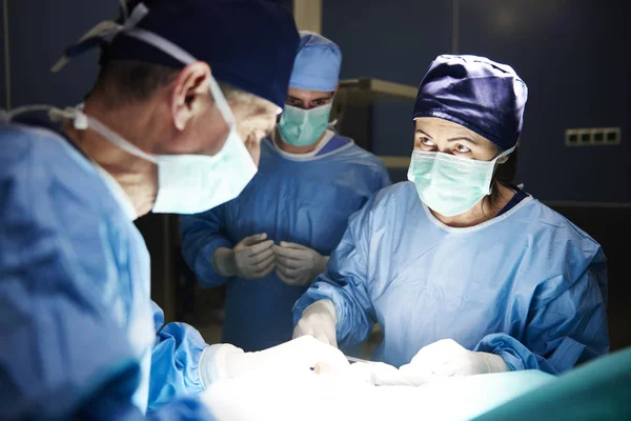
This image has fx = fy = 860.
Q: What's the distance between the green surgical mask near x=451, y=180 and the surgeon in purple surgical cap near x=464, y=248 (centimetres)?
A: 13 centimetres
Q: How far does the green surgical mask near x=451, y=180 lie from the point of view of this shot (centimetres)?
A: 153 centimetres
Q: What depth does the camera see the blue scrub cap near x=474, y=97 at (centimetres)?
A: 151 centimetres
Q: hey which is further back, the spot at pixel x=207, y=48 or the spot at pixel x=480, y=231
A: the spot at pixel x=480, y=231
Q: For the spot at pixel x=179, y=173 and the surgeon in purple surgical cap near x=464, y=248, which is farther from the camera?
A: the surgeon in purple surgical cap near x=464, y=248
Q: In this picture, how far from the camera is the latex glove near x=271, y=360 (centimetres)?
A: 137 centimetres
